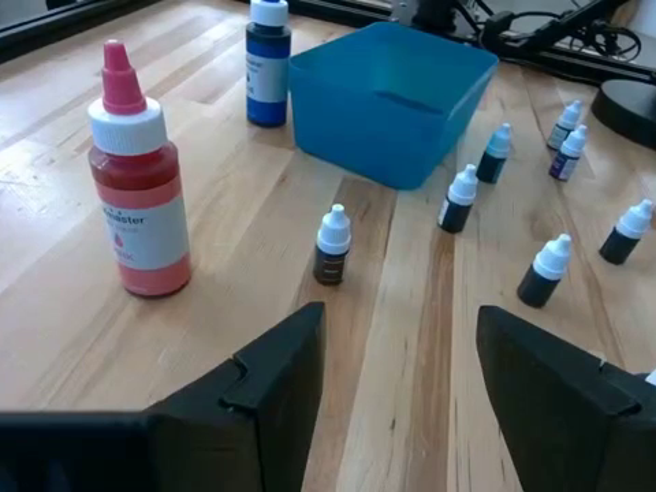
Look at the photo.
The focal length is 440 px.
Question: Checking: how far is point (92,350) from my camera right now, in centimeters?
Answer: about 20.6 centimeters

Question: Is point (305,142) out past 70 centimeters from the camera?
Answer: no

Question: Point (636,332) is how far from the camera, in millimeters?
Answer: about 246 millimeters

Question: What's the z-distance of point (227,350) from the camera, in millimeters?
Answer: about 213 millimeters

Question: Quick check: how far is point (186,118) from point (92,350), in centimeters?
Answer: about 23.2 centimeters

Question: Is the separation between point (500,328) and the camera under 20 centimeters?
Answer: yes

